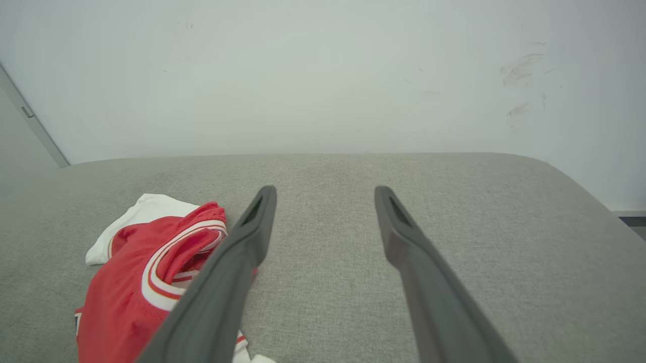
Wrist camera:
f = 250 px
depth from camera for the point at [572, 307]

20.4 centimetres.

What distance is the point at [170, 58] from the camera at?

59.6 centimetres.

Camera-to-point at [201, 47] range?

57.6 centimetres.

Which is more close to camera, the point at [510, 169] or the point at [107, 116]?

The point at [510, 169].

